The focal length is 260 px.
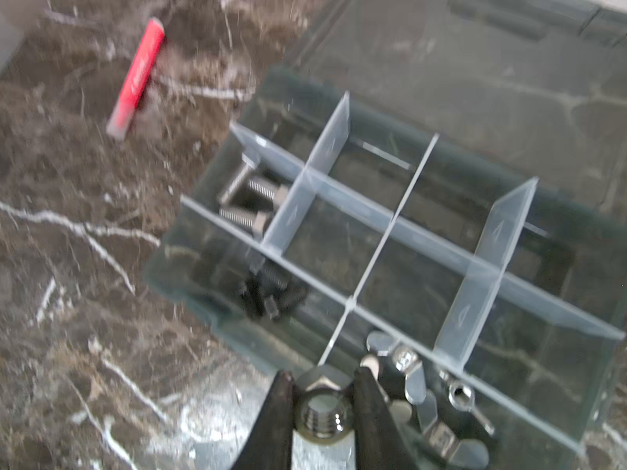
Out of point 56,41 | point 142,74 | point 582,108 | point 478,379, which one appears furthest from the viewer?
point 56,41

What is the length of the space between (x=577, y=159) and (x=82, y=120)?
19.70 inches

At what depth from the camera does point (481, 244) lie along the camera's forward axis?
0.208m

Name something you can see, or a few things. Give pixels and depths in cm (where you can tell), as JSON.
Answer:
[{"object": "silver hex nut", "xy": [322, 412]}, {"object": "wing nuts", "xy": [412, 378], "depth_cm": 19.4}, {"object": "organizer", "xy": [171, 269], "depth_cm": 23.1}]

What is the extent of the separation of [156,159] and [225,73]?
0.373 feet

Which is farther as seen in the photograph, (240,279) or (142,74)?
(142,74)

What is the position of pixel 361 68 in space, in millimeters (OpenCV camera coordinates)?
(50, -160, 267)

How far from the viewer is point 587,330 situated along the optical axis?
16.3 centimetres

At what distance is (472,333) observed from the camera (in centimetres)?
15.7

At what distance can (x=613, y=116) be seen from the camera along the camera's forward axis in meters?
0.220

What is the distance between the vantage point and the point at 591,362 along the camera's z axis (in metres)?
0.157

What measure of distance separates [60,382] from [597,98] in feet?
1.787

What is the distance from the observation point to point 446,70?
253 mm

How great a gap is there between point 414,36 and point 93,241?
38.0cm

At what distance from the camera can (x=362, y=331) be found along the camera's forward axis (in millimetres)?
216

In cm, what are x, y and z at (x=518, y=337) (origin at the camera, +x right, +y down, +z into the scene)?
(16.1, 7.5, 20.0)

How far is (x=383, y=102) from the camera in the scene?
257mm

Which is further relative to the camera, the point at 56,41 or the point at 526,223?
the point at 56,41
